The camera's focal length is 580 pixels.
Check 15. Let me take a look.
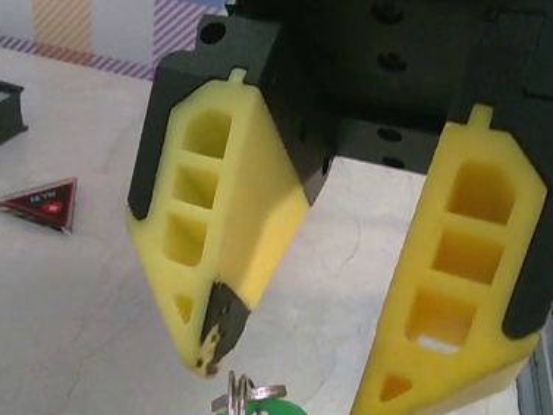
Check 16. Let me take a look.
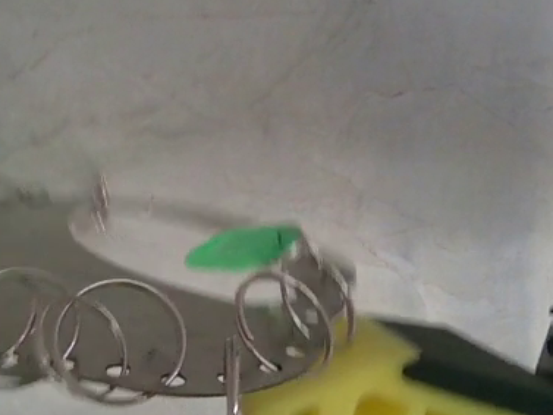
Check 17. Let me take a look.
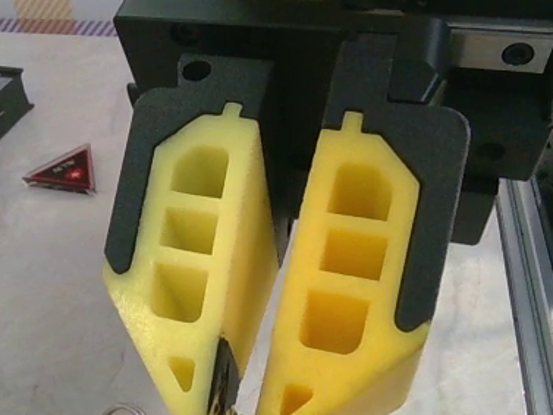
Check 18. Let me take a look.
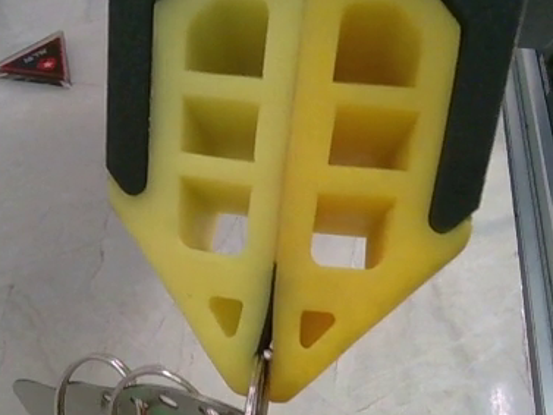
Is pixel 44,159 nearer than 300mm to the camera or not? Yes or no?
No.

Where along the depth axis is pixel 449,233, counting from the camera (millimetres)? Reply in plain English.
I'd estimate 77mm.

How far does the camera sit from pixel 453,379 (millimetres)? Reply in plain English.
The camera is 285mm from pixel 453,379.

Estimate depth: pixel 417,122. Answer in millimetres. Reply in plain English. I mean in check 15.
149mm.

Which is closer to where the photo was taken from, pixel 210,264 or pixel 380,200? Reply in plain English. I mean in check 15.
It's pixel 210,264.

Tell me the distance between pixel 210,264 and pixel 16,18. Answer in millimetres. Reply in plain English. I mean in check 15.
That's roughly 776mm.

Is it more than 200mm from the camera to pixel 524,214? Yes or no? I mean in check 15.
No.

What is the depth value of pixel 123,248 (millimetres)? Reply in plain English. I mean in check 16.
Around 263mm.

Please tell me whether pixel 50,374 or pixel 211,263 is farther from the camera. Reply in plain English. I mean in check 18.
Pixel 50,374 lies farther out.

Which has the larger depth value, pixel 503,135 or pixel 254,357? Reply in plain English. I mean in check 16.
The more distant is pixel 503,135.

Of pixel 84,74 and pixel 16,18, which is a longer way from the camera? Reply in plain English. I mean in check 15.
The more distant is pixel 16,18.

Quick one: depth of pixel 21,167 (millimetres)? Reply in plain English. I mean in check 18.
Pixel 21,167 sits about 376mm away.

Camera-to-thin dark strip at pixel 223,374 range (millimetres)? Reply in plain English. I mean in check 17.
Its depth is about 105mm.

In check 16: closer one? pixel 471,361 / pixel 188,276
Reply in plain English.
Pixel 471,361, it seems.

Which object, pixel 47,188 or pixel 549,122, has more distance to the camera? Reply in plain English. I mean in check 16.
pixel 549,122

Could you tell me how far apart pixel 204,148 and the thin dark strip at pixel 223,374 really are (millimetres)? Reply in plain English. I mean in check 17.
~43mm

